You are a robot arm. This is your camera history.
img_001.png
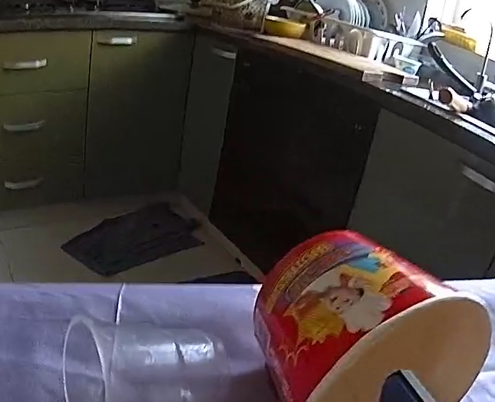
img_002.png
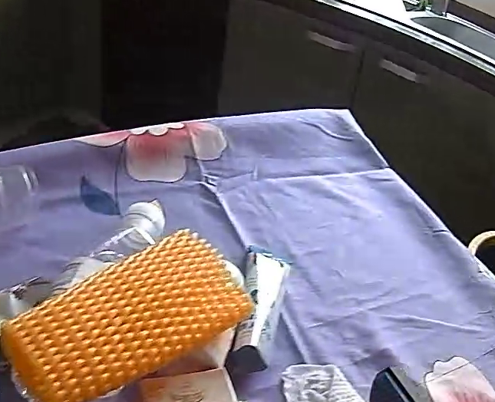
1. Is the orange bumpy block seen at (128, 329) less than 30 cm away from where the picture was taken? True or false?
true
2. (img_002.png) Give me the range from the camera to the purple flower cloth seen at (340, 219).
~47 cm
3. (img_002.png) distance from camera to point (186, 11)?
~128 cm
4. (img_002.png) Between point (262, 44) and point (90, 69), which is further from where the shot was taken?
point (90, 69)
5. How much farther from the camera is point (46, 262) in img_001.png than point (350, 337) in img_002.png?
114 cm
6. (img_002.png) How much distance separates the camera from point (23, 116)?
~181 cm
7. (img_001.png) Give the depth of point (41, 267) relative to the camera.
~146 cm
